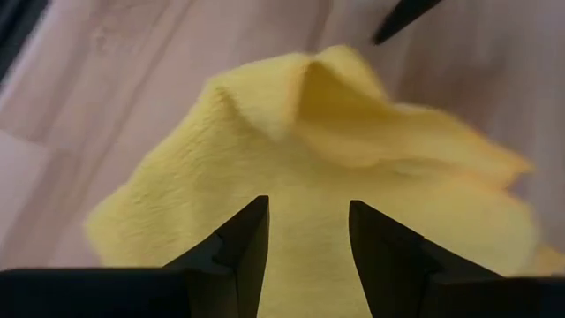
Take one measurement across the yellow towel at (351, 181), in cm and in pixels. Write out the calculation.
Physical size ≈ 19.8 cm
Opposite edges: (87, 224), (516, 155)
Apparent size = sqrt((516 - 87)^2 + (224 - 155)^2) = 435 px
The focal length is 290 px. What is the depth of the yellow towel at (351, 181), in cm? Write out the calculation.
Depth = focal length * physical size / apparent size = 290 * 19.8 / 435 = 13.2 cm
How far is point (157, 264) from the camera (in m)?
0.122
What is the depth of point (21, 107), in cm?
13.9
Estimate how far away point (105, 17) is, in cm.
15.1
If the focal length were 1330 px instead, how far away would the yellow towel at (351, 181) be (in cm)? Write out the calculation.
Depth = focal length * physical size / apparent size = 1330 * 19.8 / 435 = 60.5 cm
